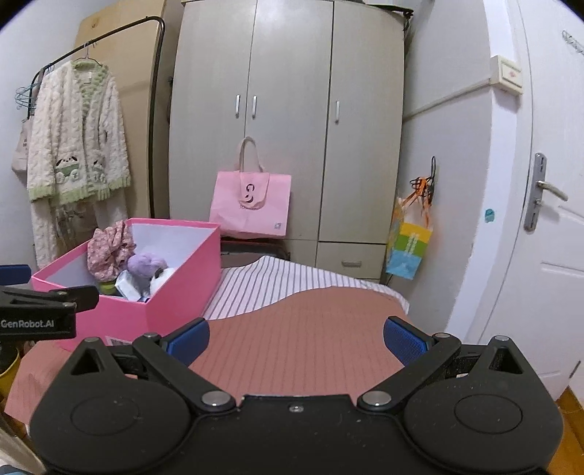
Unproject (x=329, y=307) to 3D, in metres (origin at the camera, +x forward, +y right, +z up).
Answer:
(0.461, 0.058, -0.082)

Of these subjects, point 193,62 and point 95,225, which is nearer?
point 193,62

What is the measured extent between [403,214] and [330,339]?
0.61 metres

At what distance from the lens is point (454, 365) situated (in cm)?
7.2

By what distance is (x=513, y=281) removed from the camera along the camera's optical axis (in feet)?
1.99

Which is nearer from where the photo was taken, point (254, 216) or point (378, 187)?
point (254, 216)

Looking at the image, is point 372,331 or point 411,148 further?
point 411,148

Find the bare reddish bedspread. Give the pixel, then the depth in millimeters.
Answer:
[302,329], 402 millimeters

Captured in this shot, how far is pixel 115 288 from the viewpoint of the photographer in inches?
14.98

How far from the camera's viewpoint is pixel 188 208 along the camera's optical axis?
1161 mm

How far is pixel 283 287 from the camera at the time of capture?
1.687ft

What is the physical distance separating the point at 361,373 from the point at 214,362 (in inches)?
7.29

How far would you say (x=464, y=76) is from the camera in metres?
0.56

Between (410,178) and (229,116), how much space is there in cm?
81.7

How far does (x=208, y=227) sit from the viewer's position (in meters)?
0.48

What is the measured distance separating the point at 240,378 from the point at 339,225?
101.8 centimetres

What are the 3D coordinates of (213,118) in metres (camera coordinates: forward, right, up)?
(1.021, -0.350, 0.601)

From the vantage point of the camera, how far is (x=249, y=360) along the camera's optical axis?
32.8 cm
